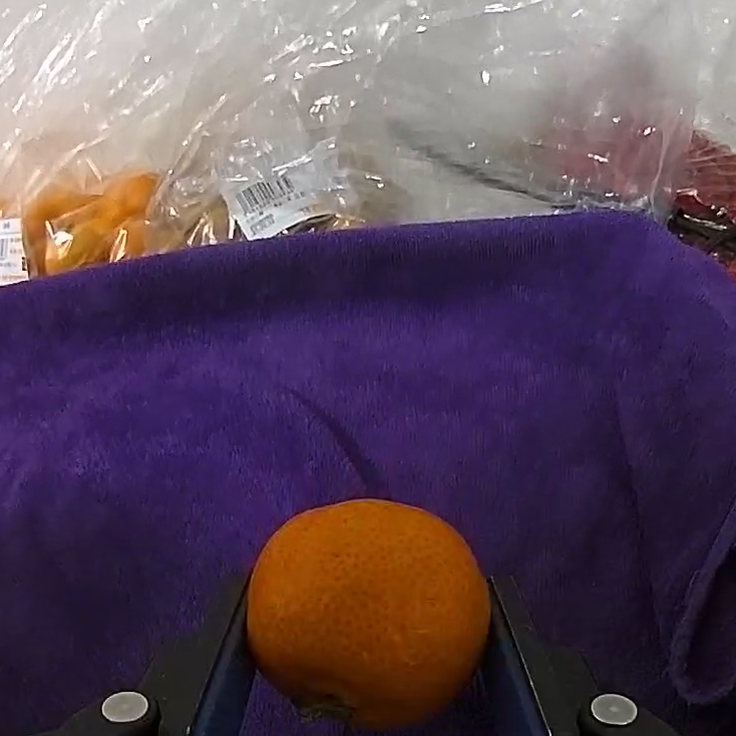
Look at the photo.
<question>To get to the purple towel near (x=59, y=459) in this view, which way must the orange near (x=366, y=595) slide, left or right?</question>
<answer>left</answer>
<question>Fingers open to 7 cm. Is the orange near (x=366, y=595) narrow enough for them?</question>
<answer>yes</answer>
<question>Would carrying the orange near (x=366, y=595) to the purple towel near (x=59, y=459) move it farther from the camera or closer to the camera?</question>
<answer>farther</answer>
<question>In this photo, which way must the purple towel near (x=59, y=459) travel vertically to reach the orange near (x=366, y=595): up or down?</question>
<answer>down</answer>
